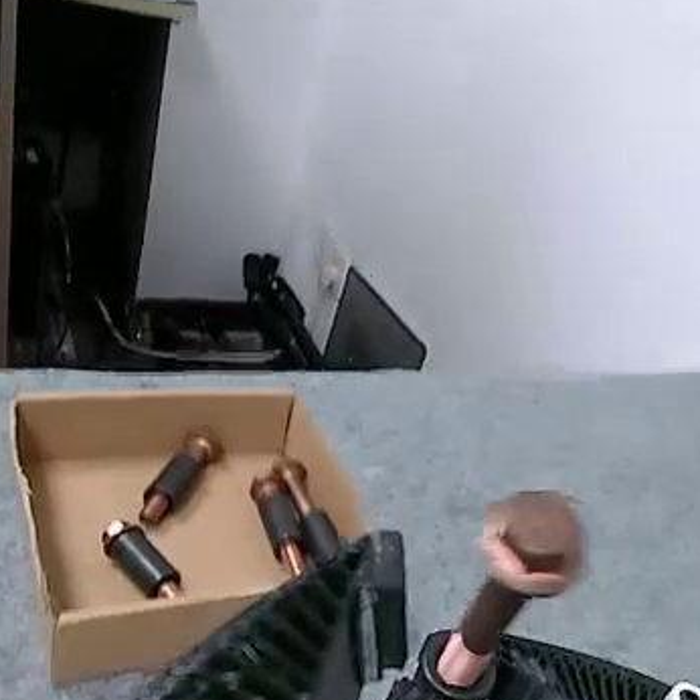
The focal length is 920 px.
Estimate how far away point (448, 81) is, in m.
1.279
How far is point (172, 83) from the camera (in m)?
1.574
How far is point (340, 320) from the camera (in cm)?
165.0
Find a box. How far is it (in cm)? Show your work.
Pixel: (88, 448)
Edges: (30, 542), (352, 489)
Size in the image = √((352 - 30)² + (542 - 489)²) = 326 px
Real size ≈ 16.1 cm
Depth = focal length · real size / size in the image = 920 · 16.1 / 326 = 45.4 cm
